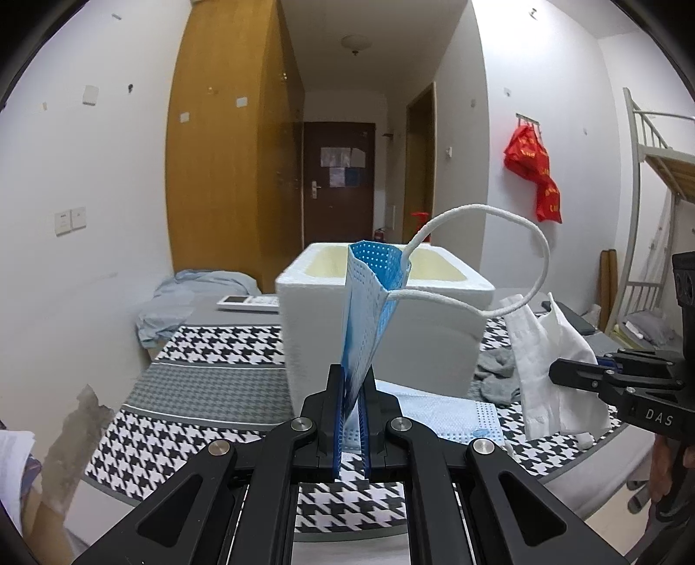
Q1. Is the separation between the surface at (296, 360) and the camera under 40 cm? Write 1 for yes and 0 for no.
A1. 1

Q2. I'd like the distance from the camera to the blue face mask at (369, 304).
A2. About 8.5 cm

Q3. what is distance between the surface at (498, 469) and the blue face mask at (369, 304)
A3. About 6.4 cm

